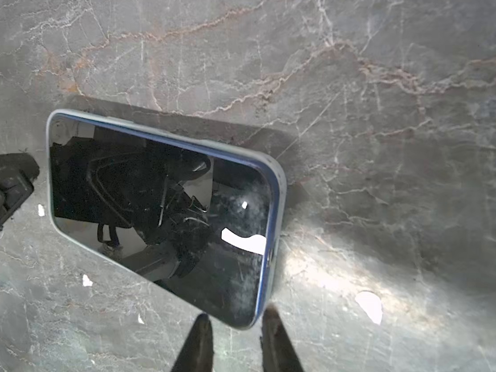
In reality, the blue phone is 7.7 cm wide.
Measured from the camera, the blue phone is 14.6 cm away.
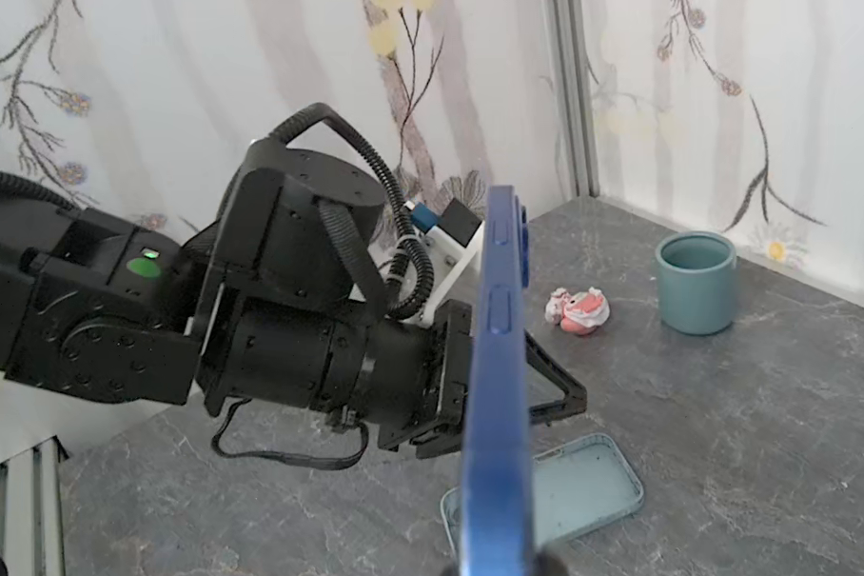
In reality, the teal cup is 7.3 cm wide.
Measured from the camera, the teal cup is 66.1 cm away.
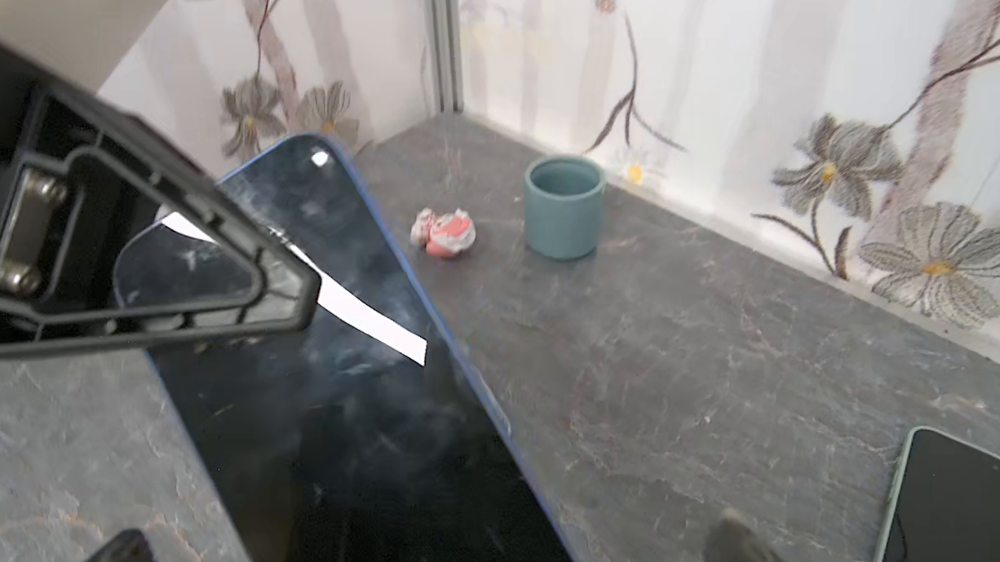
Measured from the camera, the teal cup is 56.0 cm away.
